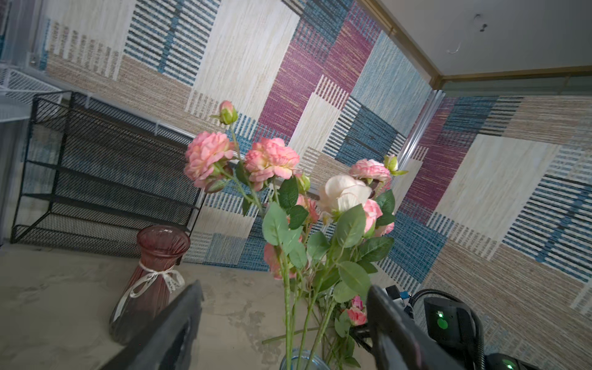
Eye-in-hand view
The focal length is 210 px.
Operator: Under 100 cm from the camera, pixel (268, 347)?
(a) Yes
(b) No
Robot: a
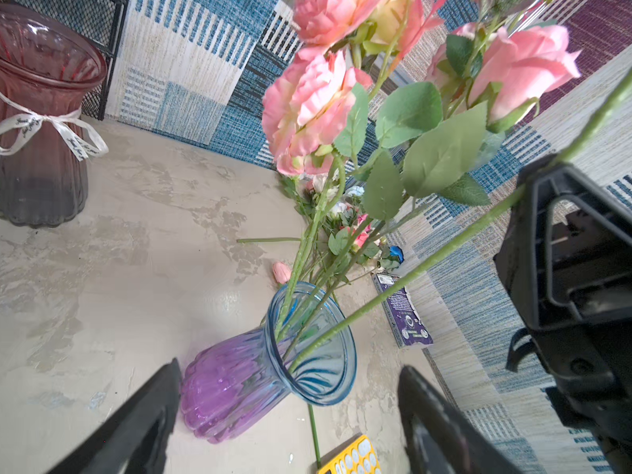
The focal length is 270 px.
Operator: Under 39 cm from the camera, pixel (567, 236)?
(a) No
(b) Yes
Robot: b
